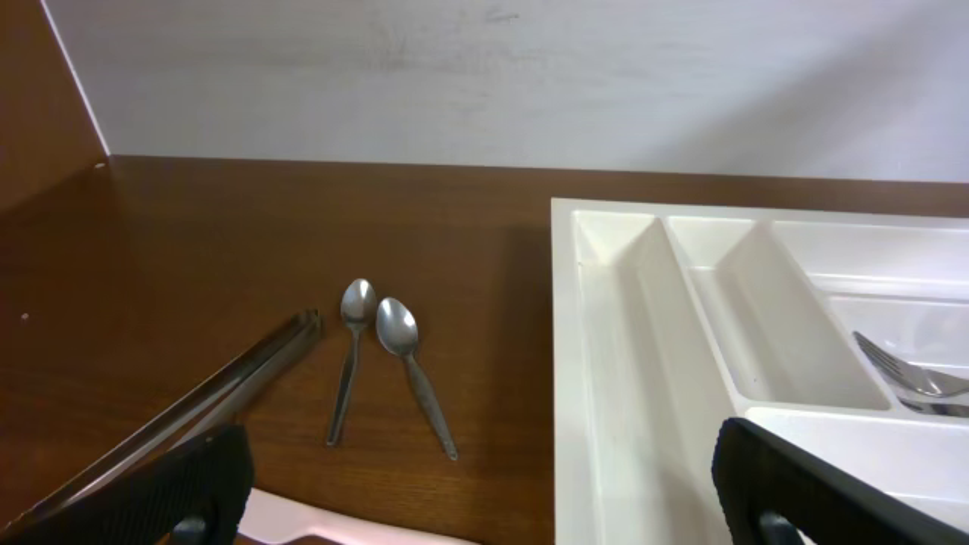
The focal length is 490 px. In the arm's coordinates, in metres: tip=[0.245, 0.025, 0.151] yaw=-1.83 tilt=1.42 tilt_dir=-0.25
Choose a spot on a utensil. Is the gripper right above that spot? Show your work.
Utensil: at (395, 318)
Spot straight below the gripper: below the picture
Error right in the picture ≈ -0.064 m
Error up in the picture ≈ 0.209 m
Picture right, in the arm's axes = (cos(yaw), sin(yaw)) = (cos(-1.83), sin(-1.83)) = (-0.256, -0.967)
Picture up, in the arm's axes = (-sin(yaw), cos(yaw)) = (0.967, -0.256)
Move = error right · picture right + error up · picture up = -0.064 · (-0.256, -0.967) + 0.209 · (0.967, -0.256) = (0.218, 0.008) m
Target = tip + move = (0.245, 0.025) + (0.218, 0.008) = (0.463, 0.033) m
Distance to move = √(0.218² + 0.008²) = 0.218 m
Lined up (within 0.02 m)? 0.218 ≥ 0.02, so no
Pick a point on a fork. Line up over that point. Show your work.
Fork: at (936, 385)
Spot straight below the gripper: below the picture
Error right in the picture ≈ 0.297 m
Error up in the picture ≈ 0.166 m
Picture right, in the arm's axes = (cos(yaw), sin(yaw)) = (cos(-1.83), sin(-1.83)) = (-0.256, -0.967)
Picture up, in the arm's axes = (-sin(yaw), cos(yaw)) = (0.967, -0.256)
Move = error right · picture right + error up · picture up = 0.297 · (-0.256, -0.967) + 0.166 · (0.967, -0.256) = (0.084, -0.330) m
Target = tip + move = (0.245, 0.025) + (0.084, -0.330) = (0.329, -0.305) m
Distance to move = √(0.084² + (-0.330)²) = 0.341 m
Lined up before the move (within 0.02 m)? 0.341 ≥ 0.02, so no
